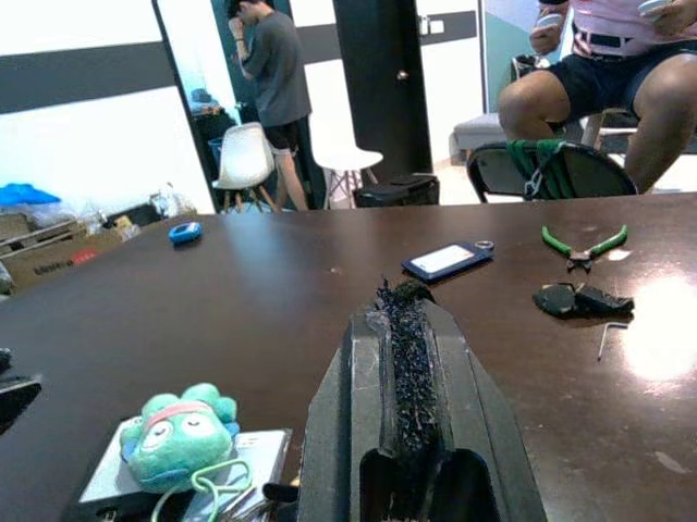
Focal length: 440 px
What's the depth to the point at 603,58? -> 99.7 cm
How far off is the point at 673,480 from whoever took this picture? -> 23.2 cm
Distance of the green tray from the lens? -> not in this picture
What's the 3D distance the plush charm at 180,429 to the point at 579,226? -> 49.4 cm
